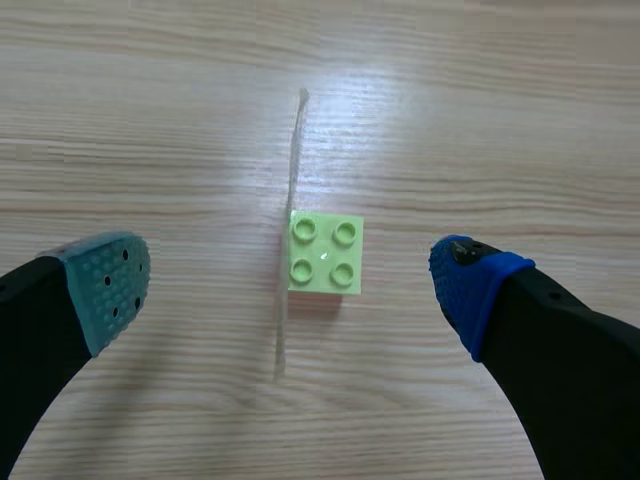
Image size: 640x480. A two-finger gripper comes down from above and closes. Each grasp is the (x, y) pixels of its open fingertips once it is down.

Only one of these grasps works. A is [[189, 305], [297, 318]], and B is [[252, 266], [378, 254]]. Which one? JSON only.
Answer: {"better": "B", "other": "slips"}

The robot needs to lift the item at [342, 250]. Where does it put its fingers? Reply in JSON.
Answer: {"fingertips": [[261, 259], [369, 264]]}

